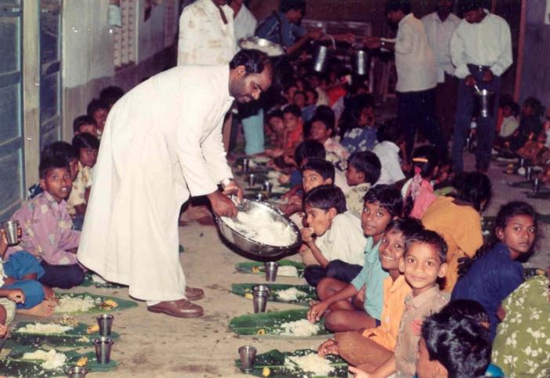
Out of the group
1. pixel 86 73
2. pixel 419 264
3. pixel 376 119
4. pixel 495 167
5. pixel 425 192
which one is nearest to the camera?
pixel 419 264

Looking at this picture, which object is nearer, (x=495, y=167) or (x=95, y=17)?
(x=95, y=17)

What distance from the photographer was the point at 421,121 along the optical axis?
33.6 feet

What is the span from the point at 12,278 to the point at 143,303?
90 cm

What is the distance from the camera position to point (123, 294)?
5.89m

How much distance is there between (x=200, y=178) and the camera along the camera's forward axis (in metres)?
5.16

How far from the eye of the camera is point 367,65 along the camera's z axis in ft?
40.0

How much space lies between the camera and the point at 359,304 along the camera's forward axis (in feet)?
17.3

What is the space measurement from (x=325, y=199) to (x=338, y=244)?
36 cm

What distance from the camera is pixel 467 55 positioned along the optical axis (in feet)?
32.6

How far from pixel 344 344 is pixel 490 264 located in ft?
3.10

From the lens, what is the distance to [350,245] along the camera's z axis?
597 cm

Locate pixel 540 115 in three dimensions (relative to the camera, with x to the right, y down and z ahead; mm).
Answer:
(3979, -1102, 12281)

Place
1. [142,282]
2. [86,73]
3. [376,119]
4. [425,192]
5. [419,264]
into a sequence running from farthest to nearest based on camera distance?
[376,119], [86,73], [425,192], [142,282], [419,264]

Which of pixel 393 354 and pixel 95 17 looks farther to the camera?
pixel 95 17

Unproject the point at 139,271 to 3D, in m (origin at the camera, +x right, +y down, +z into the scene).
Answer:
(-0.88, 0.54, 5.36)

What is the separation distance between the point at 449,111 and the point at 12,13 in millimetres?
7742

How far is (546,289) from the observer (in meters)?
3.97

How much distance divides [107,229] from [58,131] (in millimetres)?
2915

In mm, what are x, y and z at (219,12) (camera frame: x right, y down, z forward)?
(-571, -1832, 8492)

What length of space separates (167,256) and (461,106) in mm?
5807

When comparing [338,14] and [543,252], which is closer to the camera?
[543,252]

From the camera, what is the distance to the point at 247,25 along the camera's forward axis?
11.4m
